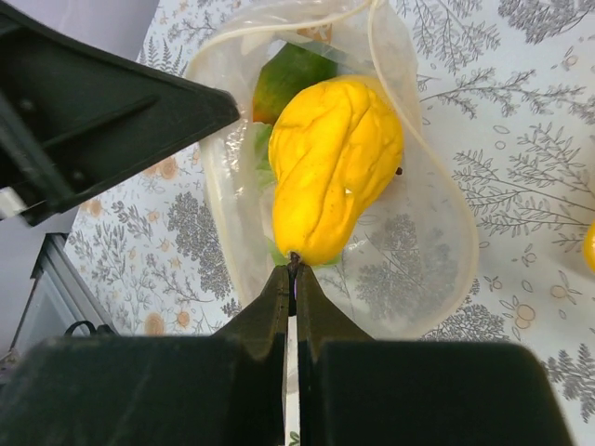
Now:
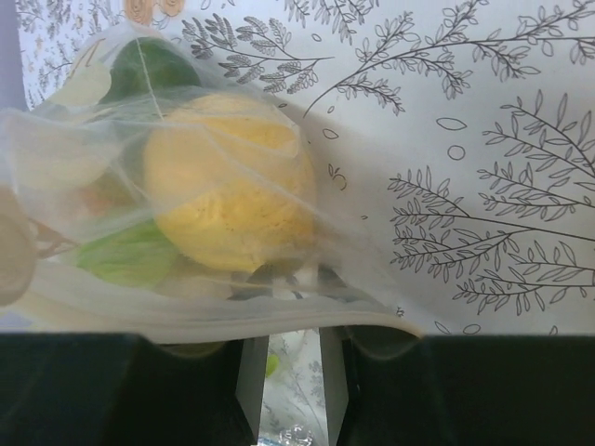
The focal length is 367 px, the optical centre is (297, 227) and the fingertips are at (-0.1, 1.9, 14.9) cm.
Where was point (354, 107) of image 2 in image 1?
[446, 109]
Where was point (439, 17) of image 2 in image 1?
[509, 75]
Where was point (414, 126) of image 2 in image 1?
[479, 127]
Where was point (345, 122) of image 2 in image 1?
[437, 116]
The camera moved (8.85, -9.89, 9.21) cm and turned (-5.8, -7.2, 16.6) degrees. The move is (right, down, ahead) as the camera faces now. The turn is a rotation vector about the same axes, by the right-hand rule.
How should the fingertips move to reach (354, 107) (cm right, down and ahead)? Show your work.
Same point in image 1: (446, 109)
Lens distortion: small
Without the rotation = (446, 109) rotated by (5.8, 7.2, -16.6) degrees = (460, 9)
Parallax in x = 460 − 354 = 106 px
Pixels from centre = 460 − 297 = 163 px
Depth = (focal length × move right − pixels from centre × move ahead) ÷ parallax = (367 × 8.85 − 163 × 9.21) ÷ 106 = (3247.95 − 1501.23) ÷ 106 = 1746.72 ÷ 106 = 16.5 cm
Right of the camera = (x − centre x) × depth ÷ focal length = (354 − 297) × 16.5 ÷ 367 = 2.6 cm
Down from the camera = (y − centre y) × depth ÷ focal length = (107 − 227) × 16.5 ÷ 367 = -5.4 cm
From the fingertips = (right, down, depth) − fingertips = (2.6, -5.4, 16.5) − (-0.1, 1.9, 14.9) = (2.7, -7.3, 1.6) cm
Between the fingers? no
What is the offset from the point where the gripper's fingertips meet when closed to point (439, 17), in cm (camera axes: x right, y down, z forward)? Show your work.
Same point in image 1: (509, 75)
Lens distortion: small
Without the rotation = (509, 75) rotated by (5.8, 7.2, -16.6) degrees = (523, -56)
Parallax in x = 523 − 439 = 84 px
Pixels from centre = 523 − 297 = 226 px
Depth = (focal length × move right − pixels from centre × move ahead) ÷ parallax = (367 × 8.85 − 226 × 9.21) ÷ 84 = (3247.95 − 2081.46) ÷ 84 = 1166.49 ÷ 84 = 13.9 cm
Right of the camera = (x − centre x) × depth ÷ focal length = (439 − 297) × 13.9 ÷ 367 = 5.4 cm
Down from the camera = (y − centre y) × depth ÷ focal length = (17 − 227) × 13.9 ÷ 367 = -8.0 cm
From the fingertips = (right, down, depth) − fingertips = (5.4, -8.0, 13.9) − (-0.1, 1.9, 14.9) = (5.5, -9.9, -1.0) cm
Between the fingers? no
